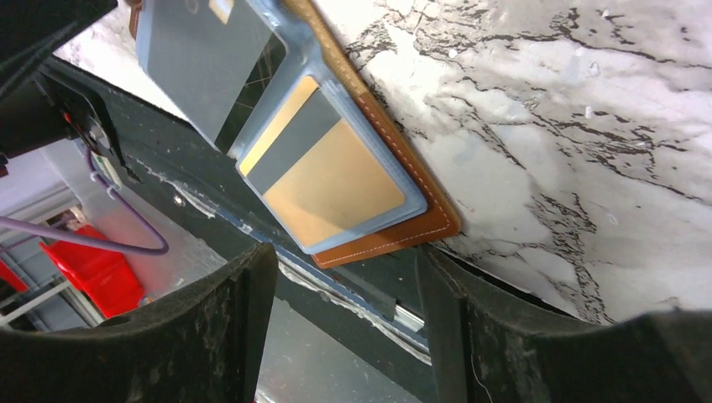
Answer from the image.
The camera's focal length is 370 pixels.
The surface at x=301, y=382 has a depth from the camera of 0.373 meters.
Between the surface at x=559, y=18 and the surface at x=178, y=145, the more distant from the lens is the surface at x=178, y=145.
In camera coordinates, the surface at x=593, y=298 has a depth of 0.112 meters.
The surface at x=490, y=220 has a depth from the camera of 0.119 meters.
Between the surface at x=461, y=30 and the surface at x=261, y=70, the more distant from the lens is the surface at x=261, y=70.
Straight-line distance, the surface at x=178, y=145 to the surface at x=261, y=70: 0.144 meters.
